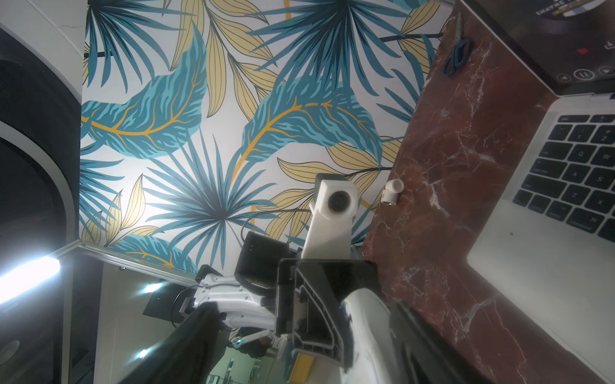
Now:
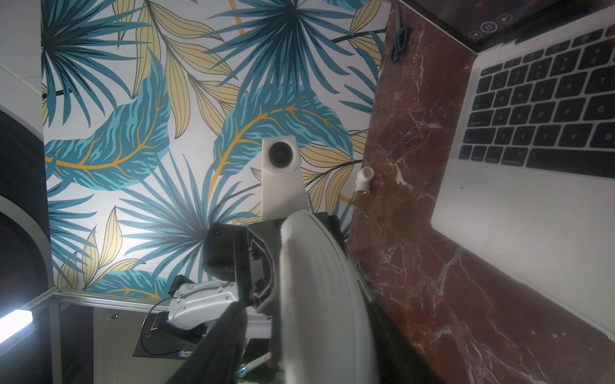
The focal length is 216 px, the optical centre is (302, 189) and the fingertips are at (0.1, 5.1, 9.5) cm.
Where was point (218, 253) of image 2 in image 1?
[251, 265]
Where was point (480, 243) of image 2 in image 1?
[523, 297]
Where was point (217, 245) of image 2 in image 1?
[251, 258]
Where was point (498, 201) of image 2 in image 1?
[554, 261]
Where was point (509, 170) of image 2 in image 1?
[574, 233]
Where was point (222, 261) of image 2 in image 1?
[253, 273]
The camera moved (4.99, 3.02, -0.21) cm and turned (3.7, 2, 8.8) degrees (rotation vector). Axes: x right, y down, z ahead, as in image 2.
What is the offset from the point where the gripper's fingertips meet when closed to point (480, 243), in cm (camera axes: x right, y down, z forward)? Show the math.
Same point in image 1: (523, 297)
Lens distortion: small
Corrected for the turn = (523, 297) rotated by (-3.7, -2, -8.8) degrees = (529, 276)
Shift in x = 529 − 480 = 49 px
Pixels from centre = 529 − 302 = 227 px
Depth = (focal length × move right − pixels from centre × move ahead) / shift = (216 × 4.99 − 227 × (-0.21)) / 49 = (1077.84 − (-47.67)) / 49 = 1125.51 / 49 = 23.0 cm
Right of the camera ≈ 19.1 cm
Down from the camera ≈ 5.5 cm
Offset = (right, down, depth) − fingertips = (19.1, 5.5, 23.0) − (0.1, 5.1, 9.5) = (19.0, 0.4, 13.5) cm
Between the fingers? no
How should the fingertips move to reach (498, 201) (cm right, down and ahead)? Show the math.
Same point in image 1: (554, 261)
Lens distortion: small
Corrected for the turn = (554, 261) rotated by (-3.7, -2, -8.8) degrees = (550, 235)
Shift in x = 550 − 498 = 52 px
Pixels from centre = 550 − 302 = 248 px
Depth = (focal length × move right − pixels from centre × move ahead) / shift = (216 × 4.99 − 248 × (-0.21)) / 52 = (1077.84 − (-52.08)) / 52 = 1129.92 / 52 = 21.7 cm
Right of the camera ≈ 19.8 cm
Down from the camera ≈ 1.1 cm
Offset = (right, down, depth) − fingertips = (19.8, 1.1, 21.7) − (0.1, 5.1, 9.5) = (19.7, -4.0, 12.2) cm
Between the fingers? no
